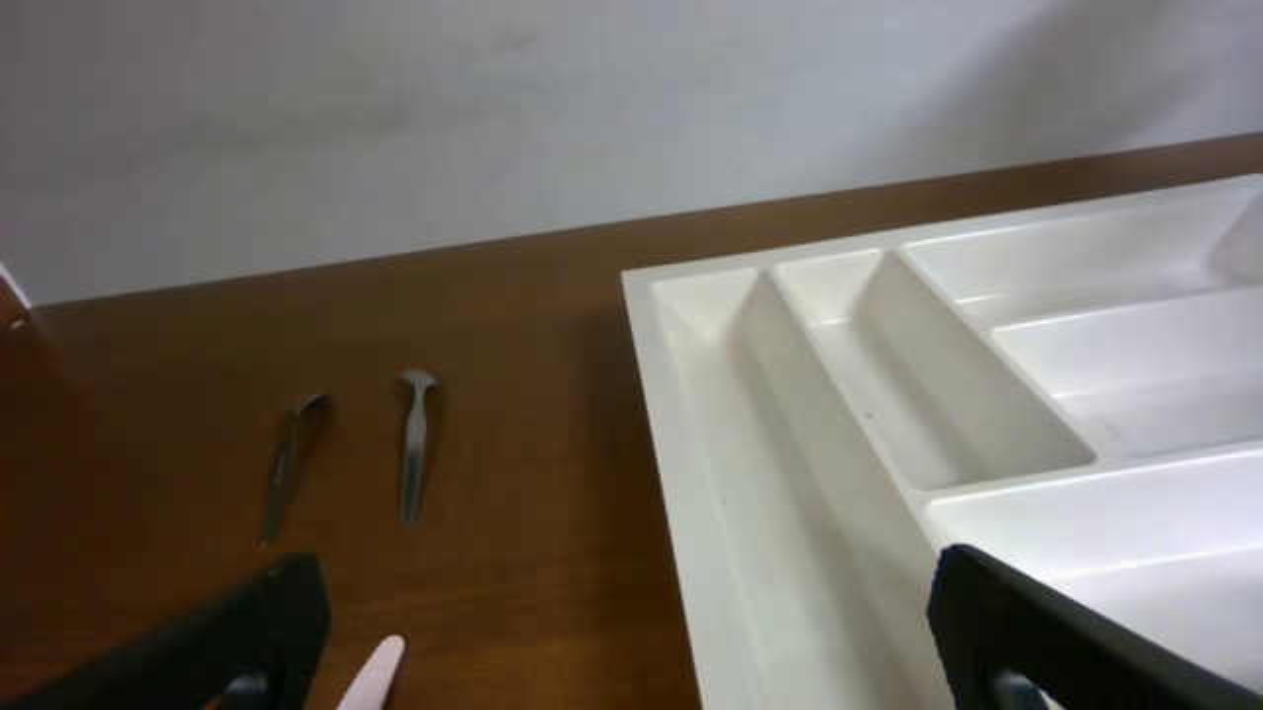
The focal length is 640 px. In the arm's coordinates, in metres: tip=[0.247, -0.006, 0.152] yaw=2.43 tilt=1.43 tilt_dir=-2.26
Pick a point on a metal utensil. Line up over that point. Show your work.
Metal utensil: at (415, 440)
Spot straight below the gripper: below the image
Gap right in the image ≈ -0.147 m
Gap up in the image ≈ 0.222 m
Image right, in the arm's axes = (cos(yaw), sin(yaw)) = (cos(2.43), sin(2.43)) = (-0.757, 0.653)
Image up, in the arm's axes = (-sin(yaw), cos(yaw)) = (-0.653, -0.757)
Move = gap right × image right + gap up × image up = -0.147 × (-0.757, 0.653) + 0.222 × (-0.653, -0.757) = (-0.034, -0.264) m
New position = tip + move = (0.247, -0.006) + (-0.034, -0.264) = (0.213, -0.270) m
Length of the move = √((-0.034)² + (-0.264)²) = 0.266 m
Already lined up (within 0.02 m)? 0.266 ≥ 0.02, so no
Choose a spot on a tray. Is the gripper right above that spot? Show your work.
Tray: at (975, 381)
Spot straight below the gripper: below the image
Gap right in the image ≈ 0.165 m
Gap up in the image ≈ 0.210 m
Image right, in the arm's axes = (cos(yaw), sin(yaw)) = (cos(2.43), sin(2.43)) = (-0.757, 0.653)
Image up, in the arm's axes = (-sin(yaw), cos(yaw)) = (-0.653, -0.757)
Move = gap right × image right + gap up × image up = 0.165 × (-0.757, 0.653) + 0.210 × (-0.653, -0.757) = (-0.262, -0.051) m
New position = tip + move = (0.247, -0.006) + (-0.262, -0.051) = (-0.015, -0.057) m
Length of the move = √((-0.262)² + (-0.051)²) = 0.267 m
Lined up (within 0.02 m)? 0.267 ≥ 0.02, so no
